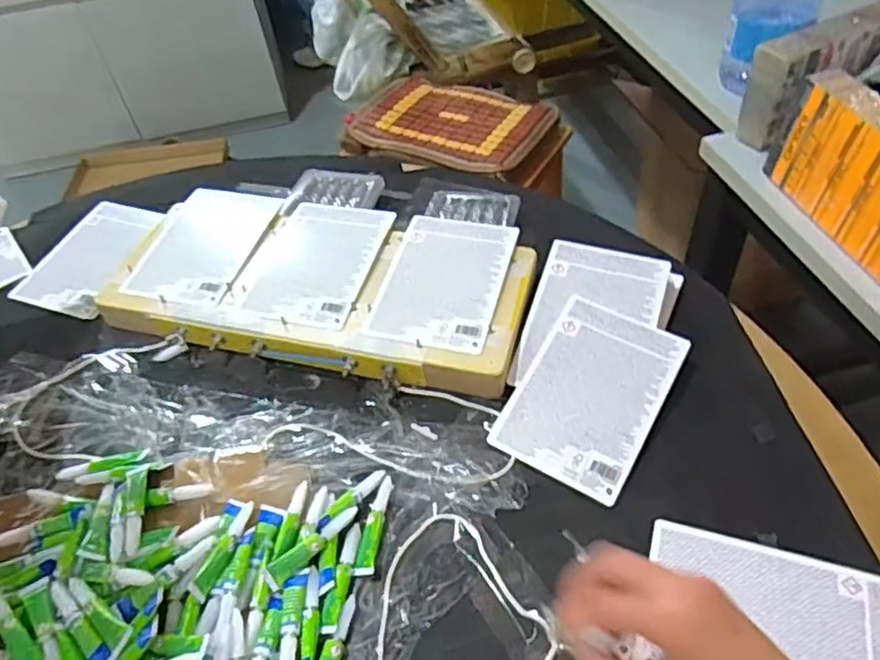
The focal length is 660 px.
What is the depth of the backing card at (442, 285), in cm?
65.4
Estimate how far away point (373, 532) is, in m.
0.519
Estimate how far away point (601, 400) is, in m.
0.577
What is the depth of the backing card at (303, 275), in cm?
68.7
